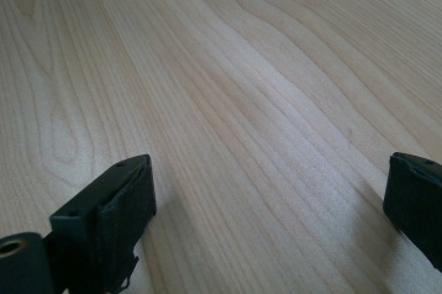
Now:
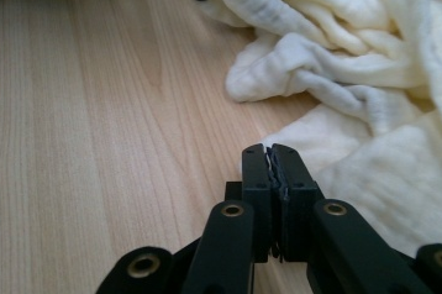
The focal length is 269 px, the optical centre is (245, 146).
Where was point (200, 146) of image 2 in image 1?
[67, 56]
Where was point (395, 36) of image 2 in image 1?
out of view
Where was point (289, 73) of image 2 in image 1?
out of view
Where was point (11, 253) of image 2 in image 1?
out of view
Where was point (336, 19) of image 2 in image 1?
out of view
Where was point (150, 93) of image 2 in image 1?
[21, 21]
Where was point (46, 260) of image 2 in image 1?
out of view
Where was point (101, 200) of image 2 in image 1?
out of view
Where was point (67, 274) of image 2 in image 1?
out of view
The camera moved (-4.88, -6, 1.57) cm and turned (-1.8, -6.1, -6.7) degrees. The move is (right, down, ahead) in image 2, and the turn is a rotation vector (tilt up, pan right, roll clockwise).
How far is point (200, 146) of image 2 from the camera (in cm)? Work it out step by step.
In image 1: (67, 56)
Lens distortion: small
Without the rotation = (67, 56) rotated by (1.8, 6.1, 6.7) degrees = (115, 34)
Disparity in y = 34 - 146 = -112 px
Pixels from centre = 34 - 146 = -112 px
Depth = (focal length * move down - pixels from centre * move ahead) / disparity = (269 * (-6) - (-112) * 1.57) / (-112) = (-1614 - (-175.84)) / (-112) = -1438.16 / (-112) = 12.8 cm
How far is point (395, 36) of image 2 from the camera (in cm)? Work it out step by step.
In image 1: out of view, so can't triangulate
Depth by eye ~ 11.0 cm
